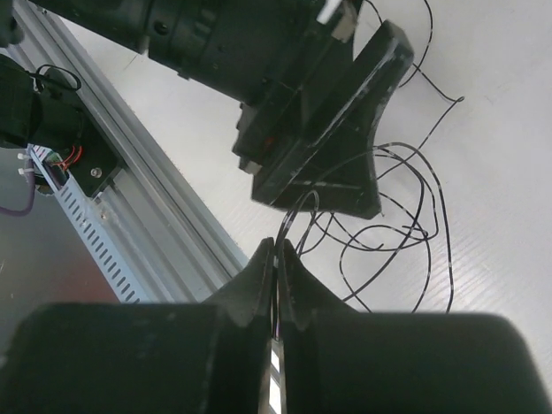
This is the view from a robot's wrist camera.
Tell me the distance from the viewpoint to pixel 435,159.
The depth is 31.1 cm.
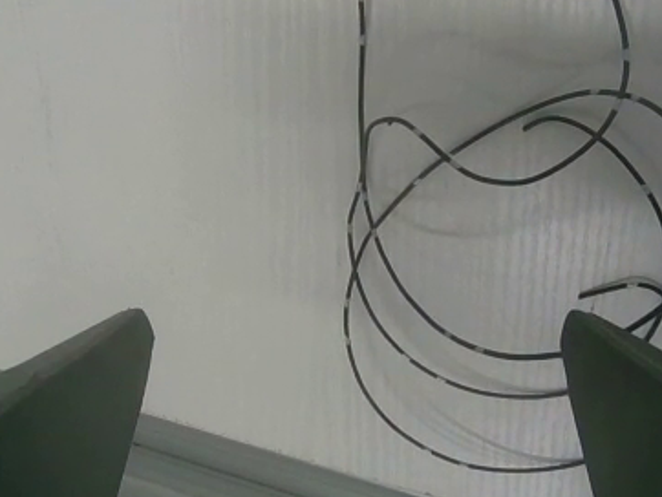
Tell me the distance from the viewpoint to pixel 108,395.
The depth is 12.9 cm.
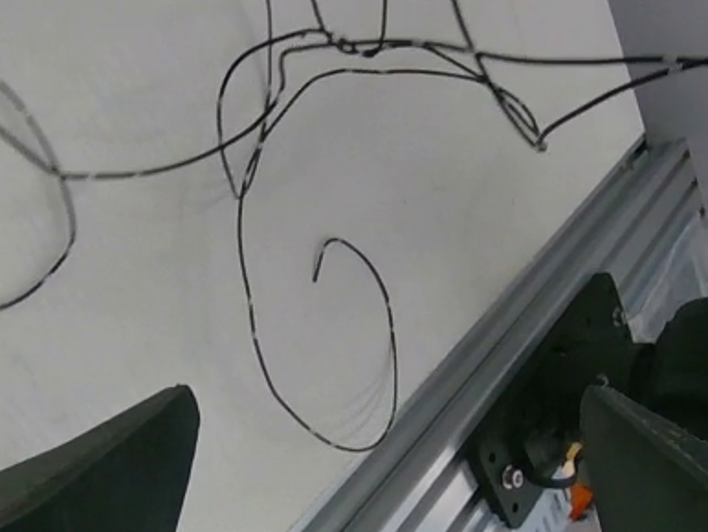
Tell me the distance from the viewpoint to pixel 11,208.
The depth is 24.8 cm.
